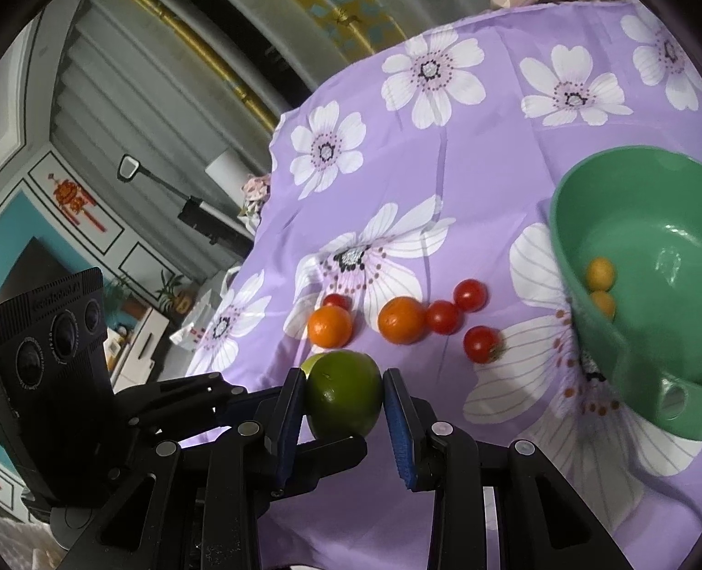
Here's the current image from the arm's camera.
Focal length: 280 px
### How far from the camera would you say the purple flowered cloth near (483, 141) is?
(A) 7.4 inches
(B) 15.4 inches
B

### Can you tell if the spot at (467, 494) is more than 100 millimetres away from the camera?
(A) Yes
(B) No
B

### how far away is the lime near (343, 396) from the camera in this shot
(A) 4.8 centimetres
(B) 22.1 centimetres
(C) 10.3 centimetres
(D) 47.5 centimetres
C

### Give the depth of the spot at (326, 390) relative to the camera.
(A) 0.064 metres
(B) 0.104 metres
B

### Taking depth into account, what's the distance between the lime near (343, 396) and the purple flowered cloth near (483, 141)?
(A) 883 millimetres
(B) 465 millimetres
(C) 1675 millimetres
B

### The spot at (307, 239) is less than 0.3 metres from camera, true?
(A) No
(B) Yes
A

